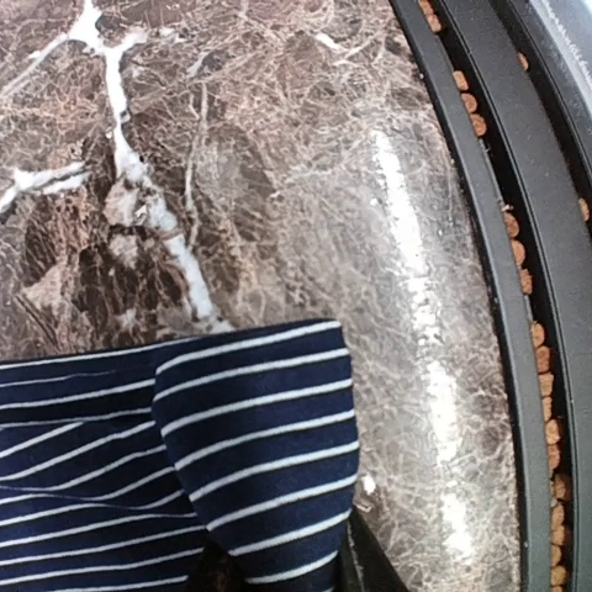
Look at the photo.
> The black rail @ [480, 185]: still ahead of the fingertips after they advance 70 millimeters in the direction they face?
no
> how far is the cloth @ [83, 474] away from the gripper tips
55 millimeters
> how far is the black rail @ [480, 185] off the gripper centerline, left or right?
right by 54 millimeters
